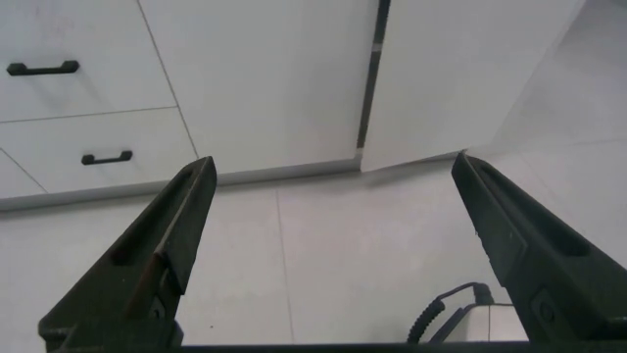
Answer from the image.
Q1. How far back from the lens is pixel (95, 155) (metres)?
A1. 0.699 m.

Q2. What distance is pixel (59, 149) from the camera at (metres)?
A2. 0.675 m.

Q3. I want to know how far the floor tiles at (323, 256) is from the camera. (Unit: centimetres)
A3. 79.2 cm.

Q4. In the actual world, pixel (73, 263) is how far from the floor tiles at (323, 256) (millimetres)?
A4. 599 mm.

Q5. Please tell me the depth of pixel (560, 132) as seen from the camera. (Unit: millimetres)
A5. 1143 mm.

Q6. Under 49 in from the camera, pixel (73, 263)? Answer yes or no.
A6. Yes.

